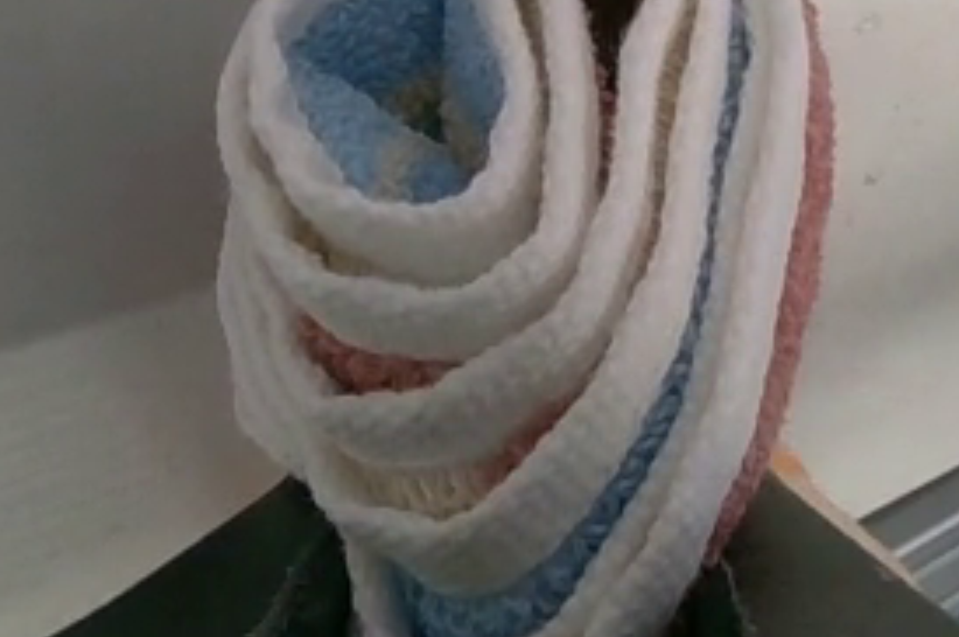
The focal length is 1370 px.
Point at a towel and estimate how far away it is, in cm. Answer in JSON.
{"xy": [523, 99], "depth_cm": 9.7}
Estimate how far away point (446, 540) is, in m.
0.090
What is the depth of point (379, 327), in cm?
9.3
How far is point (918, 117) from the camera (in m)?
0.228
